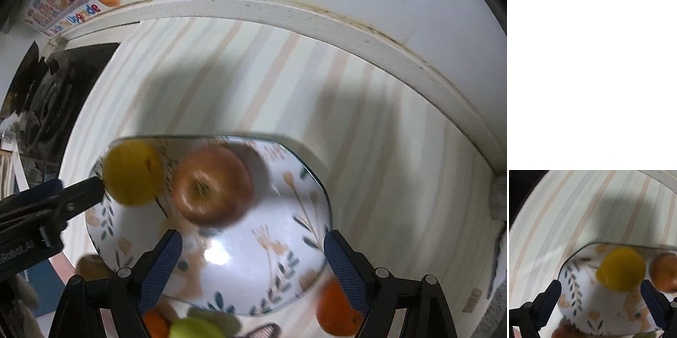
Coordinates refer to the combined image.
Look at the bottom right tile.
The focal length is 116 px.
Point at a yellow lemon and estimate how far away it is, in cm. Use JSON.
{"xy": [621, 269], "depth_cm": 13.5}
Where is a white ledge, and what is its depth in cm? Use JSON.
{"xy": [656, 170], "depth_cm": 20.2}
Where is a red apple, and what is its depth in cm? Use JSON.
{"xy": [668, 273], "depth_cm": 14.3}
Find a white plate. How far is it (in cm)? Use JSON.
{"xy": [609, 309], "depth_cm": 18.5}
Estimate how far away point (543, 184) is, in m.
0.211
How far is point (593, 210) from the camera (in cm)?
21.1
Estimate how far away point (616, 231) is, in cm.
21.0
